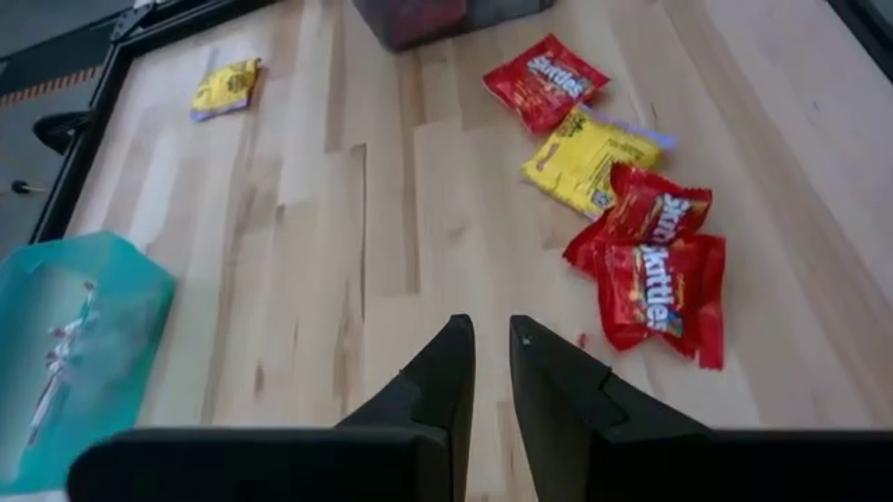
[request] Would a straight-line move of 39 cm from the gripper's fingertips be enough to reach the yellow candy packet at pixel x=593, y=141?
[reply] Yes.
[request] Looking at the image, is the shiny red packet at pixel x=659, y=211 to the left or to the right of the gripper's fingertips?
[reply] right
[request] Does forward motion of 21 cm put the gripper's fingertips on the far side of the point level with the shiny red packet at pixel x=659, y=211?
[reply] Yes.
